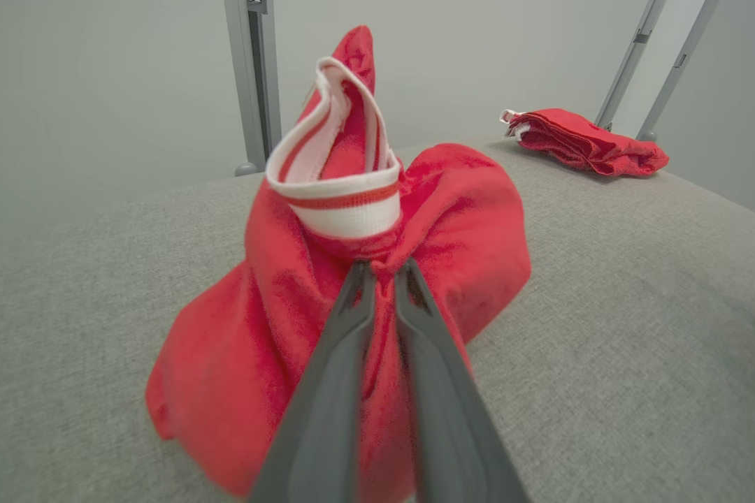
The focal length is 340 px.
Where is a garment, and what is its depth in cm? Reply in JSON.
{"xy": [554, 131], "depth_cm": 38.7}
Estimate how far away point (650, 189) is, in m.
0.380
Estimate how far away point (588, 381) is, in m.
0.172
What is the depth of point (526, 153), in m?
0.426
